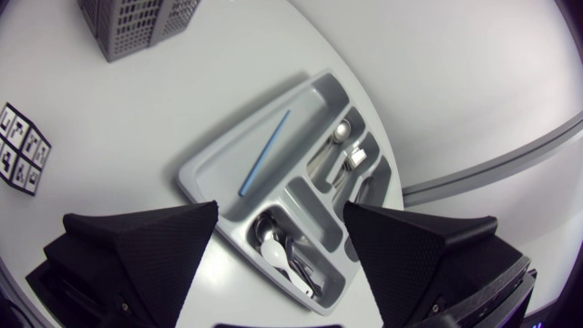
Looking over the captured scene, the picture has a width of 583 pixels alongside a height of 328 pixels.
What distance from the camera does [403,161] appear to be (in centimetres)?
79.4

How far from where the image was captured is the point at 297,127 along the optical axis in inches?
14.03

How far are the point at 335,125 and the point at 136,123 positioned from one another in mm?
294

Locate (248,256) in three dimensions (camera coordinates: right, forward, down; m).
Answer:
(-0.037, 0.199, 0.109)

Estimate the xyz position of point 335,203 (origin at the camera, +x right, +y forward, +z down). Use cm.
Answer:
(9.2, 34.9, 8.8)

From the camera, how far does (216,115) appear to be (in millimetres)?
264

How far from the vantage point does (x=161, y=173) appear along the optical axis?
0.196 meters

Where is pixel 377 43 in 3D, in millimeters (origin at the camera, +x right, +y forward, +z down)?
(303, 547, -354)

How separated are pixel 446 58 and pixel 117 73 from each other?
80.5 centimetres

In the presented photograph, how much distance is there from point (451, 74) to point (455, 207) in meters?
0.692

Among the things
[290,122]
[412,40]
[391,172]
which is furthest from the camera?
[412,40]

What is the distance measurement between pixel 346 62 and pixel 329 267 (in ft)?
2.075

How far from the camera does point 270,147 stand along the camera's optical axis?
29.9 cm

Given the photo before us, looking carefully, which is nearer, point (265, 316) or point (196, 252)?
point (196, 252)

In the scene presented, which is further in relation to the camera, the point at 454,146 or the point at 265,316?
the point at 454,146

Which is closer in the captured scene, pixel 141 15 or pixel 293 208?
pixel 141 15

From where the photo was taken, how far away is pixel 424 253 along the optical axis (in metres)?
0.043

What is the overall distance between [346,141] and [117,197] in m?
0.390

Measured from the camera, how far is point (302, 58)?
0.455 meters

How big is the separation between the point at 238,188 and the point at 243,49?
0.249m

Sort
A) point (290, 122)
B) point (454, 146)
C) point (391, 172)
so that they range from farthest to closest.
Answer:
point (454, 146), point (391, 172), point (290, 122)

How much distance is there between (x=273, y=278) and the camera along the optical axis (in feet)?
0.673

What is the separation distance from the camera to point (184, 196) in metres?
0.205
